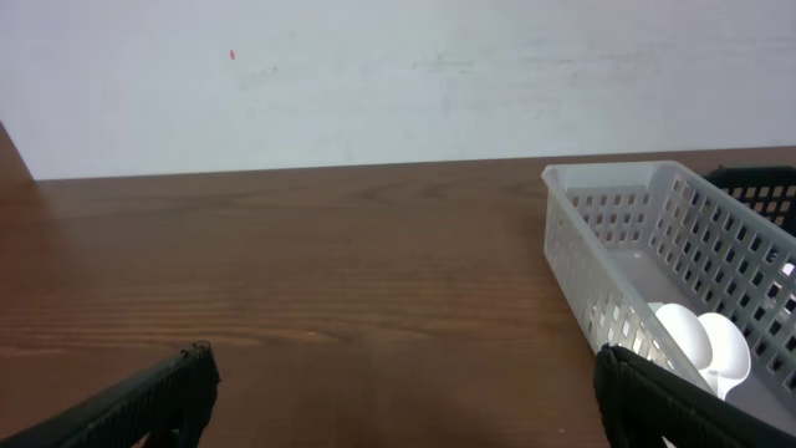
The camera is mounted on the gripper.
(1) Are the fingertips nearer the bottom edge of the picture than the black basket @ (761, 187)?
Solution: Yes
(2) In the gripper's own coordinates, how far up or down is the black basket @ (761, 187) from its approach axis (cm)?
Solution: 5.5 cm down
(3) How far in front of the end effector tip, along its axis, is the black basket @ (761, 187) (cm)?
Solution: 26.7 cm
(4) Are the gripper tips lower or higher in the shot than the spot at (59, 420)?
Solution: Higher
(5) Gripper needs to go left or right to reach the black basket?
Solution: Right
